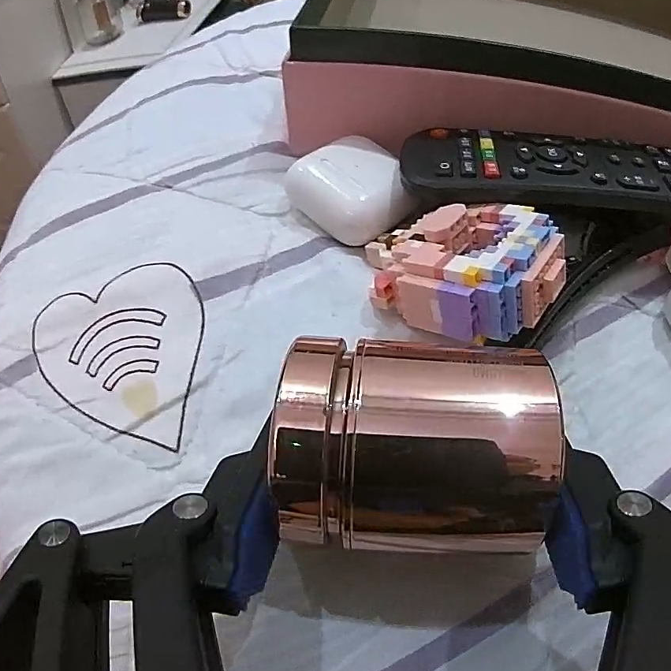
Relative to the photo, should the pastel brick model be pushed down or up so it arrives at the rose-gold metal canister?
down

If the fingers spread to 8 cm, is the white earbud case near (x=344, y=186) too wide for them? Yes or no?
no

Against the rose-gold metal canister as a reference, what is the depth of the pastel brick model relative to the camera? Answer farther or closer.
farther

Keeping the camera still, which direction would the pastel brick model have to move to be centred left-to-right in the image? Answer left or right.
left

Given that the white earbud case near (x=344, y=186) won't move, must the black remote go left or right to reach it?
left

